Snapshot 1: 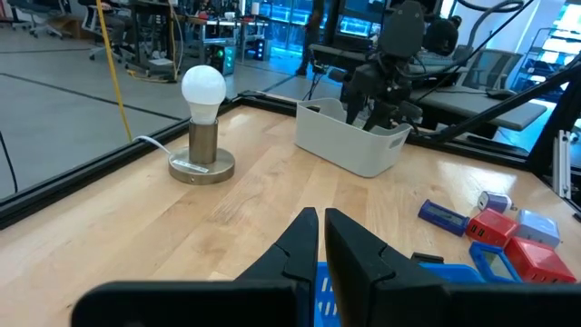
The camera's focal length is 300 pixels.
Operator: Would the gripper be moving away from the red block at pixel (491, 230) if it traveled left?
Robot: Yes.
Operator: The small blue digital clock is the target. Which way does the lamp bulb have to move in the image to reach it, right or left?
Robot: Right.
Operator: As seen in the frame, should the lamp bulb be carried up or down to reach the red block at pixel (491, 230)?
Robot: Down.
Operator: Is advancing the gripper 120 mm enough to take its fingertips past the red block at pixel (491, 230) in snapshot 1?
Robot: No.
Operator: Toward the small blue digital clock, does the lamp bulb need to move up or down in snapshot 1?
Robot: Down.
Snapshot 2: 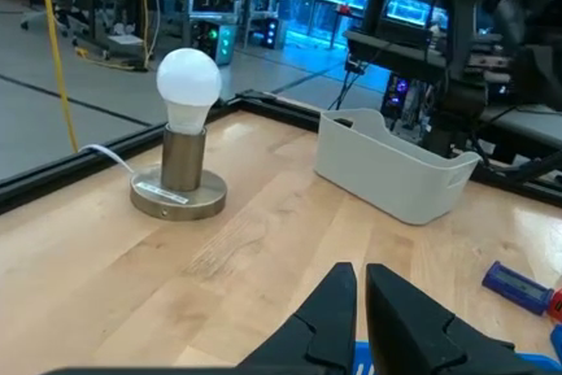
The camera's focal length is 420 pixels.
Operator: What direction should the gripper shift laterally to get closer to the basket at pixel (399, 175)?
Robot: Right.
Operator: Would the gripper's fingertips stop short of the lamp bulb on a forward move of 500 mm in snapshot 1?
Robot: No.
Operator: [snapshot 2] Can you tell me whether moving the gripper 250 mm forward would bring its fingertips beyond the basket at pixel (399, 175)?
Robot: No.
